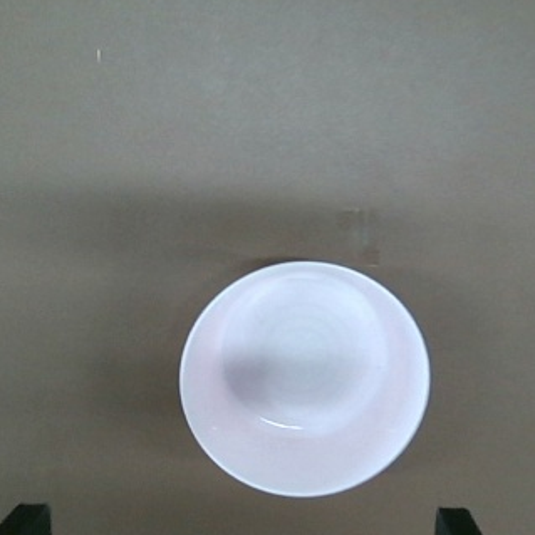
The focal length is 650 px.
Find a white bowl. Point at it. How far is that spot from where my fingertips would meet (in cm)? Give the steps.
Where the fingertips would meet: pixel (246, 519), depth ≈ 16.4 cm
White bowl: pixel (306, 368), depth ≈ 35.5 cm
Ahead = object depth - fingertip depth = 35.5 - 16.4 = 19.1 cm
Right of the fingertips ≈ 2.1 cm
Down from the fingertips ≈ -1.1 cm
Distance = sqrt(ahead^2 + right^2 + down^2) = sqrt(19.1^2 + 2.1^2 + (-1.1)^2) = 19.2 cm
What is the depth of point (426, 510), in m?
0.372
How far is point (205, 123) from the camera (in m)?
0.331
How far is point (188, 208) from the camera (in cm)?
33.9
